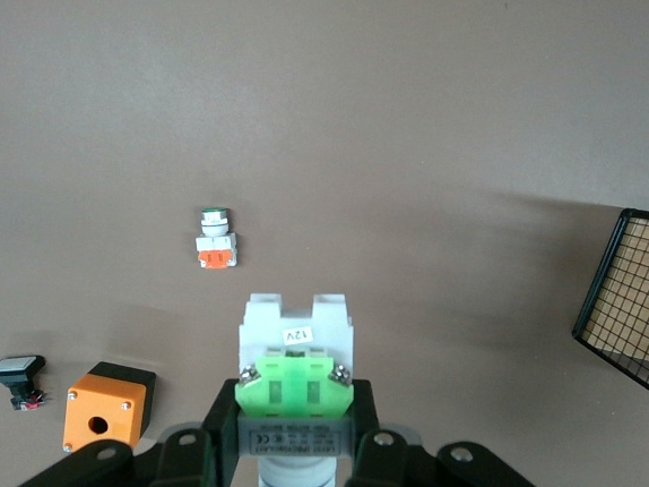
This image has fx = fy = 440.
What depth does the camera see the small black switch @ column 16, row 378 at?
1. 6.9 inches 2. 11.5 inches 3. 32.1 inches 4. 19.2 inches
4
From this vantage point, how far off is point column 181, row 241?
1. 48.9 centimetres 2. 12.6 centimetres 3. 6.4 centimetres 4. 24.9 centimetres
1
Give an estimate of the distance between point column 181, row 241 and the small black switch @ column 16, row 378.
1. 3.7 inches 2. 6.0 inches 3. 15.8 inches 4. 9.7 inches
4
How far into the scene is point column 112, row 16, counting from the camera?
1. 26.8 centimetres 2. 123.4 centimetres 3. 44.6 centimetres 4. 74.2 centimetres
3
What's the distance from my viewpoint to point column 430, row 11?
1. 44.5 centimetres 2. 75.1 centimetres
1
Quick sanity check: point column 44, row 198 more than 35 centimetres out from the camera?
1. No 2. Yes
2
